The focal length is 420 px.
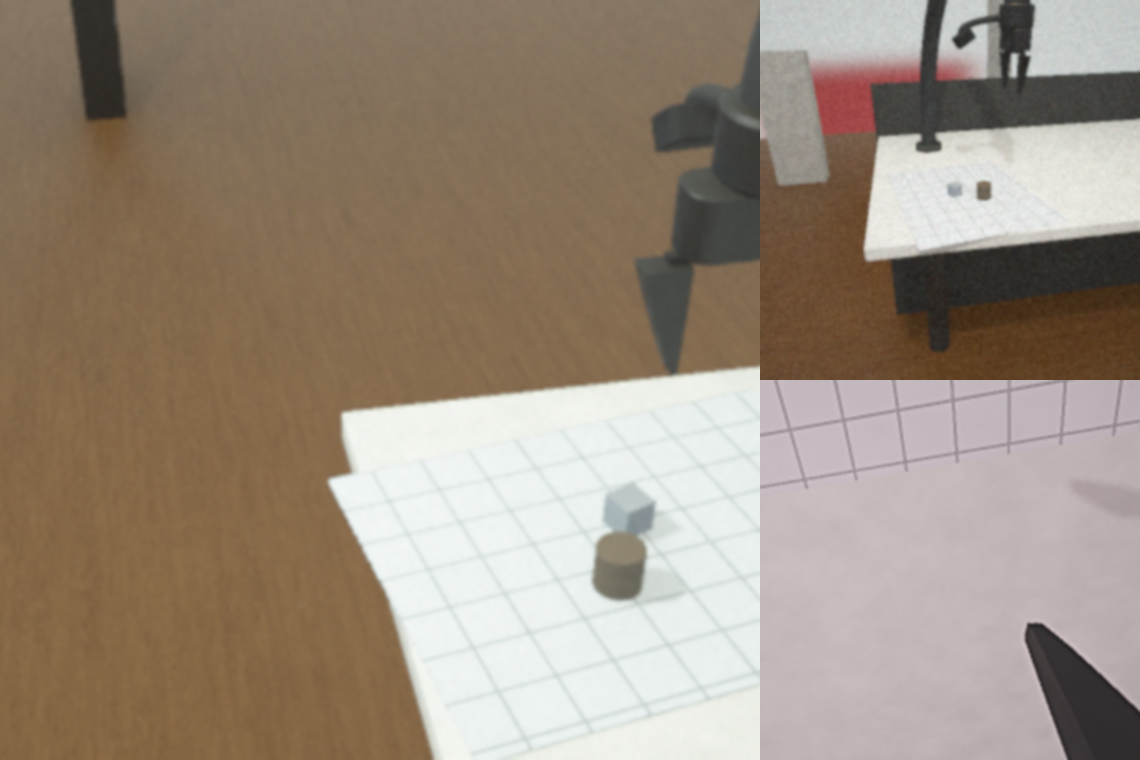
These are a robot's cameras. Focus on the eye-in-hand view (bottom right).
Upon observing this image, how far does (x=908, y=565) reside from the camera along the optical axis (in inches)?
15.76

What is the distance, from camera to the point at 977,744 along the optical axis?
60.0cm

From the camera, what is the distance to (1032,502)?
38.4 centimetres

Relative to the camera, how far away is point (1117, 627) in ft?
1.645

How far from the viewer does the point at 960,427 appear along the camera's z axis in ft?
1.073

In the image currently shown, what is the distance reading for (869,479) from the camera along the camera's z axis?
1.114 ft

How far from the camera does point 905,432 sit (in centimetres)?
32.0

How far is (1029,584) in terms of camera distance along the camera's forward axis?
44.1 centimetres

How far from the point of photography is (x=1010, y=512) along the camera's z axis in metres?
0.386
